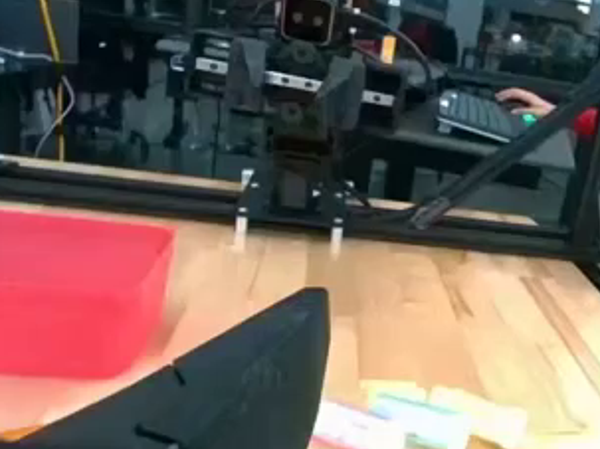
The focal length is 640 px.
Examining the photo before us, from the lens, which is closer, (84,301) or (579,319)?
(84,301)

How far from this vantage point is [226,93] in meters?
0.549

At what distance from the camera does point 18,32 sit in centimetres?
221.4

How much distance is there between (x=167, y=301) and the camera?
1.835 ft

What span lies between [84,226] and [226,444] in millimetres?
489

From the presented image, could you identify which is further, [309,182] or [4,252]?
[309,182]

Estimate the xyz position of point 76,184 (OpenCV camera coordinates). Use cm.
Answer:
(-24.5, -4.5, 78.8)

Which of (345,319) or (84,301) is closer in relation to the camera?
(84,301)

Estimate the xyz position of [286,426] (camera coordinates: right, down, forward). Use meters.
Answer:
(-0.001, 0.027, 0.090)

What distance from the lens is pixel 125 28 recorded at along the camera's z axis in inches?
125.77

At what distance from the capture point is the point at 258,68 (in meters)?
0.540

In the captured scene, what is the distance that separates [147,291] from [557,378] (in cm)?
31.6

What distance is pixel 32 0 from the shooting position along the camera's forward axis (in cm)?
224.0

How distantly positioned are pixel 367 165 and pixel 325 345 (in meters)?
1.049

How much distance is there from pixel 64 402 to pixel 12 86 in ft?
5.852

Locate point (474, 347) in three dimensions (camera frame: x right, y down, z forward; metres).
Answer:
(0.147, 0.104, 0.528)

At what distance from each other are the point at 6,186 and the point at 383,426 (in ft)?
1.776

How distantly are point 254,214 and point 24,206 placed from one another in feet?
0.767

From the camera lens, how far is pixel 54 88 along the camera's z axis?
2.301 metres

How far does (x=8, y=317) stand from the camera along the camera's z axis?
0.426m

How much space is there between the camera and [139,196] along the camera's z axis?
2.552ft

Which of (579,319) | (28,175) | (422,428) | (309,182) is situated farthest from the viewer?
(28,175)

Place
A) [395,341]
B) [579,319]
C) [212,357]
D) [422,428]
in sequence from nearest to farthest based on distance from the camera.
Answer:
[212,357], [422,428], [395,341], [579,319]
